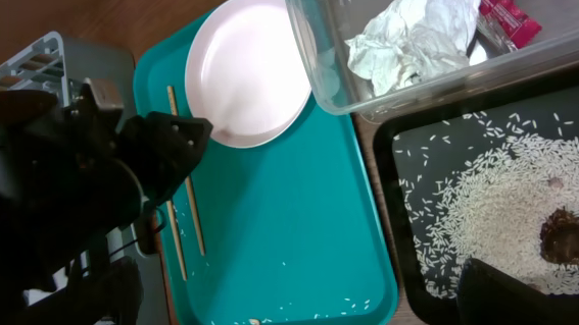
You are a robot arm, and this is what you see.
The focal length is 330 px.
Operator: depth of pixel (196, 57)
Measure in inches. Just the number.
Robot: 16.9
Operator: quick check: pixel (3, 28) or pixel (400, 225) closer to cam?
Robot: pixel (400, 225)
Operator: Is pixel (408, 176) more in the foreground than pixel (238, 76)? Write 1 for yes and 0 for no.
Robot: 1
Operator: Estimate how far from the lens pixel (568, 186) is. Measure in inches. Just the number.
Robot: 10.2
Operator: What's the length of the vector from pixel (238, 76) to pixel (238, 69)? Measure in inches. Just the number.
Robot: 0.4
